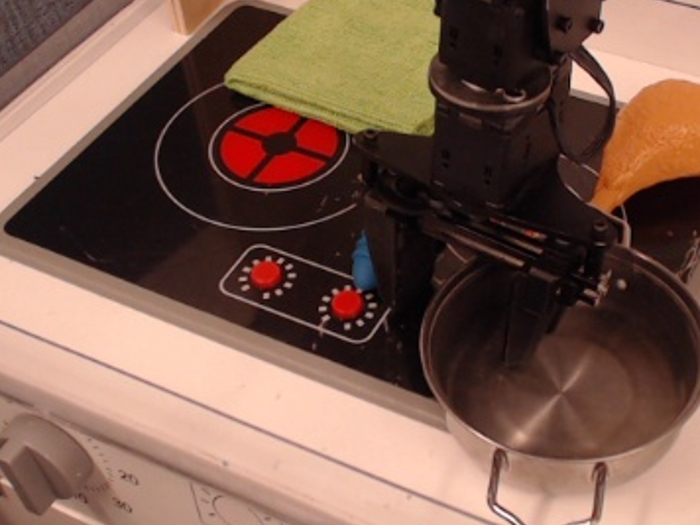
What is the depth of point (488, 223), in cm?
43.1
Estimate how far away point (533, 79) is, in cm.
38.9
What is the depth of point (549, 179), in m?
0.42
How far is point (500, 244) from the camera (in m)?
0.42
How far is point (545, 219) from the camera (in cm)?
40.6
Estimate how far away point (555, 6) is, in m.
0.36
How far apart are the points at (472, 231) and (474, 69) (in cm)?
6.8
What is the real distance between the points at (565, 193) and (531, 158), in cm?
1.7
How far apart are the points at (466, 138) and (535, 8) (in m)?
0.05
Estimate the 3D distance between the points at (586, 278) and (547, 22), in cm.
9.5
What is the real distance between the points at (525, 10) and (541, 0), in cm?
1.0
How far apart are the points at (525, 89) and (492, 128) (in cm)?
1.7
